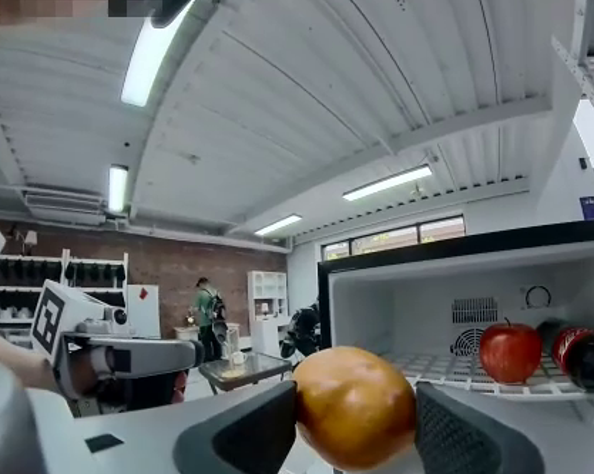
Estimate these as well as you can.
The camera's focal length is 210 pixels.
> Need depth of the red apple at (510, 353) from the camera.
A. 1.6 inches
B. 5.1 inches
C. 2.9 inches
B.
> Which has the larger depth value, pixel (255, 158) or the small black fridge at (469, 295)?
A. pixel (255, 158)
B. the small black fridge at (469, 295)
A.
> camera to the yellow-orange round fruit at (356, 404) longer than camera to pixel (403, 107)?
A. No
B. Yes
A.
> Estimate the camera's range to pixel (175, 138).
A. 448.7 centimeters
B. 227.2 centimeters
B.
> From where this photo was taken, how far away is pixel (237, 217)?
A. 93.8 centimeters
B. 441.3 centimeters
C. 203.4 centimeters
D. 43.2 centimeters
B.
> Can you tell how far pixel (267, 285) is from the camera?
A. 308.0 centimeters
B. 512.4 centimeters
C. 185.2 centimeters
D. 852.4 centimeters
B.
